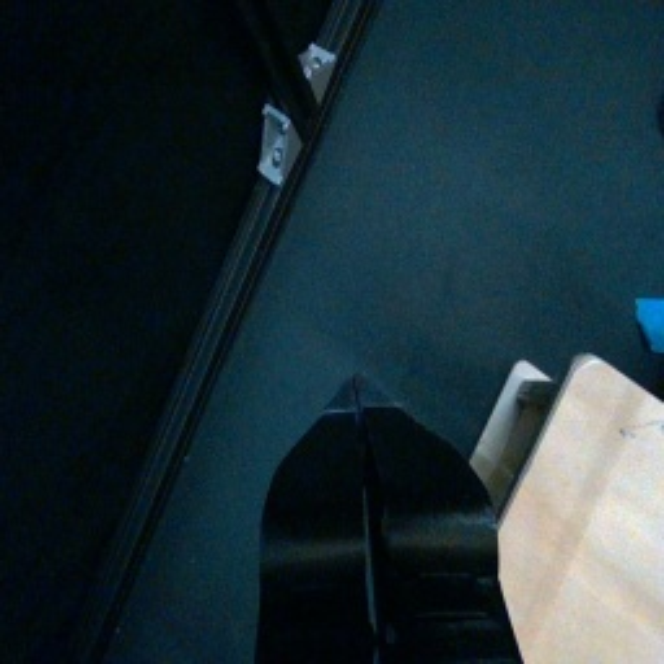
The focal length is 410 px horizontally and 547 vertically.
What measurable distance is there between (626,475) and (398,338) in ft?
0.50

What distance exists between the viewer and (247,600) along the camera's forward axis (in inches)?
11.53

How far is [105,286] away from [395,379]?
0.18m

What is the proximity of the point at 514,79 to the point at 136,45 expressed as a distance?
240 mm

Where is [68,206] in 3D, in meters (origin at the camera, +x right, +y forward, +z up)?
(-0.112, 0.170, 0.041)

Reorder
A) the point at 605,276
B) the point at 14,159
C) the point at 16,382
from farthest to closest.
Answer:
the point at 605,276, the point at 16,382, the point at 14,159

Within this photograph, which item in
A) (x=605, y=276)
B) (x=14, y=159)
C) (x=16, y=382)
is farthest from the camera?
(x=605, y=276)

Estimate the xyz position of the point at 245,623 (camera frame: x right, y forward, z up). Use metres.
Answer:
(-0.064, 0.292, -0.157)

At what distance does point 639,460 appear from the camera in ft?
0.51

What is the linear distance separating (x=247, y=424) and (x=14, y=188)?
0.608ft

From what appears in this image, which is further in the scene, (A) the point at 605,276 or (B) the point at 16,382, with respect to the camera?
(A) the point at 605,276

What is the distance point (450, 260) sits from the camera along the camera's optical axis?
281mm

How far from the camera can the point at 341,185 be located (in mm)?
298

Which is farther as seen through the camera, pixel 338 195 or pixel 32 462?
pixel 338 195

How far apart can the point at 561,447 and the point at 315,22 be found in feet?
0.83

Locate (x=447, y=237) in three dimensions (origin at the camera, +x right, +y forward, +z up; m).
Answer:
(0.079, 0.282, 0.051)

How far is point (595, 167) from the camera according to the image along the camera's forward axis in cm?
26.7

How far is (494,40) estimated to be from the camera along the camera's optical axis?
28.3 cm

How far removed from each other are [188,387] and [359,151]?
0.589 ft

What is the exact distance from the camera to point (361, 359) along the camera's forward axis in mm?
288

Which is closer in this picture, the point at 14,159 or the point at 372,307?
the point at 14,159

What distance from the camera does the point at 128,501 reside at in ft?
0.97

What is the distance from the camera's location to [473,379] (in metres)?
0.27
